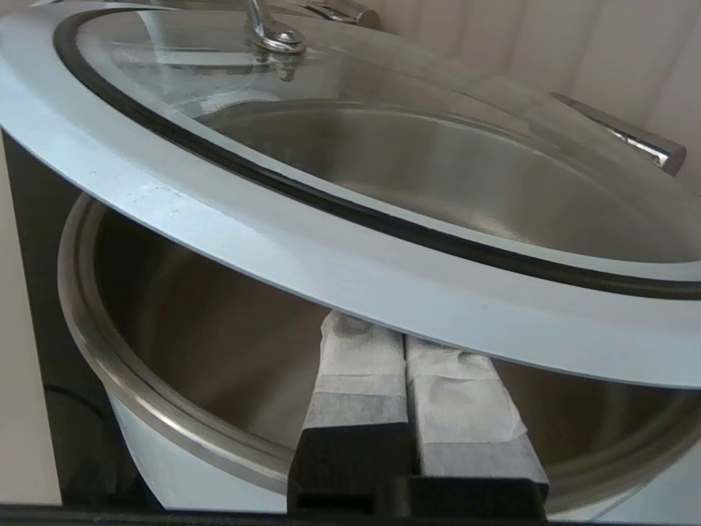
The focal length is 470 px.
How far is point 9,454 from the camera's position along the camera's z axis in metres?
0.24

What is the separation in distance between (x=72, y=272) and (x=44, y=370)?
6.02 inches

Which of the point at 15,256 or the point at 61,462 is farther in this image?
the point at 15,256

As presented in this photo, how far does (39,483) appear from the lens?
234mm

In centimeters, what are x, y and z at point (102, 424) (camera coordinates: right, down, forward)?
(-13.6, 8.9, 25.8)

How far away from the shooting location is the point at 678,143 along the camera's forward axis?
346 millimetres

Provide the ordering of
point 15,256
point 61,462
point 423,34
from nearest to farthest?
1. point 61,462
2. point 15,256
3. point 423,34

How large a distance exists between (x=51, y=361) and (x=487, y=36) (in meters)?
0.47

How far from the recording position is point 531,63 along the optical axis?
0.44 meters

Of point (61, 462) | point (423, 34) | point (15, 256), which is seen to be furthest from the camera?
point (423, 34)

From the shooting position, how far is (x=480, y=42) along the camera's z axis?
0.48 m

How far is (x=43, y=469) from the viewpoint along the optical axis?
0.788 feet

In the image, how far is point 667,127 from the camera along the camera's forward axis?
0.35 meters

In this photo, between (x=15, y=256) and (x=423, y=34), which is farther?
(x=423, y=34)

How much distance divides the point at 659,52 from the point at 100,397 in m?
0.45

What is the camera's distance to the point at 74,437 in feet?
0.83

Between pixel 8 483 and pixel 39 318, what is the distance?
0.407ft

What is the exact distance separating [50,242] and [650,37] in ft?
1.64

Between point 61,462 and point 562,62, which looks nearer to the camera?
point 61,462

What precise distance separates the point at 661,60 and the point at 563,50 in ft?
0.28

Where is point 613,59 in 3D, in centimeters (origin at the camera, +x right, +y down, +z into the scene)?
(21.1, -16.3, 37.3)

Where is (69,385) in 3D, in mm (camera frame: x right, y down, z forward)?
(-167, 73, 280)

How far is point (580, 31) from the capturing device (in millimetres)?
390
